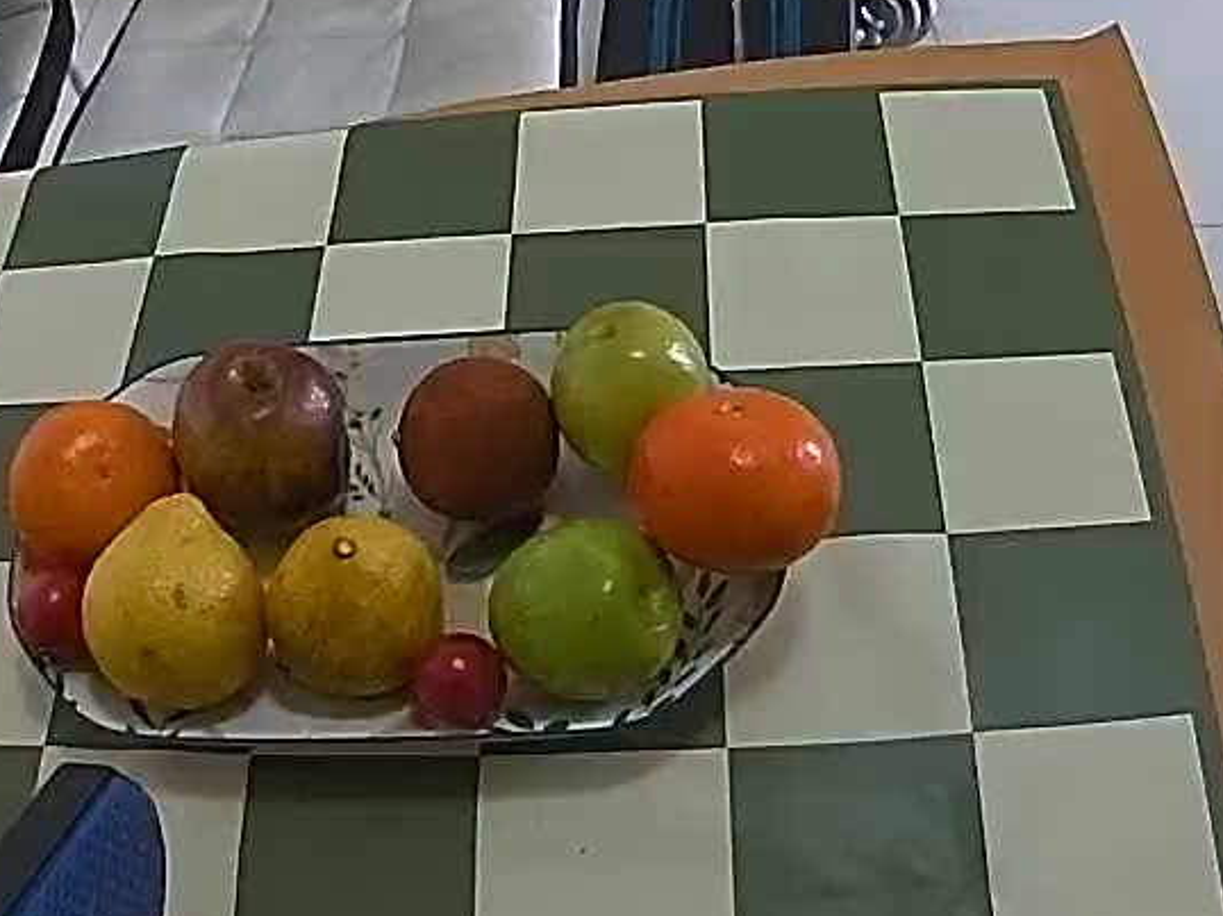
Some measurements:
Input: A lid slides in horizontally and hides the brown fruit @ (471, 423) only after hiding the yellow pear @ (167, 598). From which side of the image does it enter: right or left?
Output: Left.
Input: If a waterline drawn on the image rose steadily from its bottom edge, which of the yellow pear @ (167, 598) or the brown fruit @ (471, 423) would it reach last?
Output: The brown fruit.
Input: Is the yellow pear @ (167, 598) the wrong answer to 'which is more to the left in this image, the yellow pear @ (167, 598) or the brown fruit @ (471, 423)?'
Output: No.
